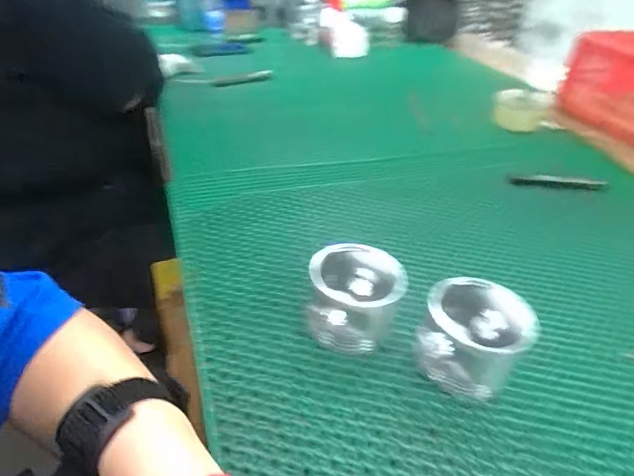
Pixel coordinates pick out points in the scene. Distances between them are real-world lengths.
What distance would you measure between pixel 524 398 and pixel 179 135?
962mm

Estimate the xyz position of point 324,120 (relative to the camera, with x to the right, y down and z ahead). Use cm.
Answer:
(1.9, -31.7, 118.5)

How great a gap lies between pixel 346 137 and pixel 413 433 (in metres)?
1.03

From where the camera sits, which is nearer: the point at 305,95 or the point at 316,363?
the point at 316,363

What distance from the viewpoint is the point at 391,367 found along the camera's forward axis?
1.260ft

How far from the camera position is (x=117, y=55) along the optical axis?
72.1 centimetres

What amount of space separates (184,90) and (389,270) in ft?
2.35

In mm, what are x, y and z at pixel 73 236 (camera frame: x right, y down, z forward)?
(-436, -2, 769)

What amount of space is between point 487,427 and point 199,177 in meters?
0.47

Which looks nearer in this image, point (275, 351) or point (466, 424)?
point (466, 424)

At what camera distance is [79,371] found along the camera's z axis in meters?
0.26

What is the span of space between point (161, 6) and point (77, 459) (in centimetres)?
142.2

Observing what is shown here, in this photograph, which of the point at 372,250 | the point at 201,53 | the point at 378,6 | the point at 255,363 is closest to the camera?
the point at 255,363

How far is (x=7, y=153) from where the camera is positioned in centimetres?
70.2

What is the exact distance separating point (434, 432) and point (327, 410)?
0.08m

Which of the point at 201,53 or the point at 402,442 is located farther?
the point at 201,53

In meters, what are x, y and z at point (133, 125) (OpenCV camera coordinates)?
(-0.328, -0.200, 0.770)

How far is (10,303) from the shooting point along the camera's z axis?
257 millimetres

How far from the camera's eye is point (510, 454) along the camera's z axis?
0.33 m

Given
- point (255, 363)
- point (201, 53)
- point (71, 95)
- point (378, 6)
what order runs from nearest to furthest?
point (255, 363) < point (71, 95) < point (201, 53) < point (378, 6)

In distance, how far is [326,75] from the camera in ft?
3.58

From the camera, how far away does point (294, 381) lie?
368mm

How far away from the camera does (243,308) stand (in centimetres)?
42.8
